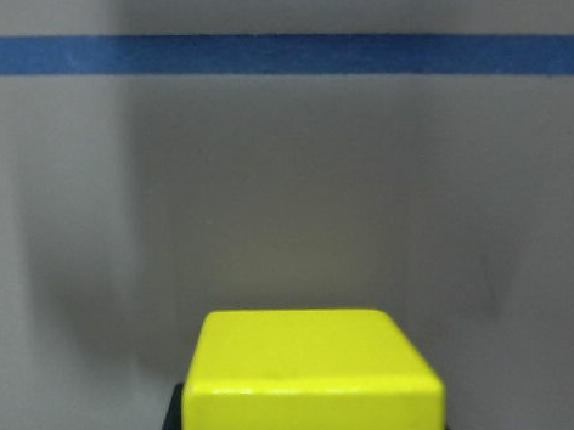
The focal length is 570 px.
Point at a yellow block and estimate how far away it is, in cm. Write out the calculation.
Position in the image: (314, 408)
Edges: (183, 417), (443, 417)
Size in pixels = 443 - 183 = 260 px
Real size ≈ 5.1 cm
Distance from the camera = focal length * real size / size in pixels = 570 * 5.1 / 260 = 11.2 cm
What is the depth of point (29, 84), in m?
0.150
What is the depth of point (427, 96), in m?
0.151
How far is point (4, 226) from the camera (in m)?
0.158
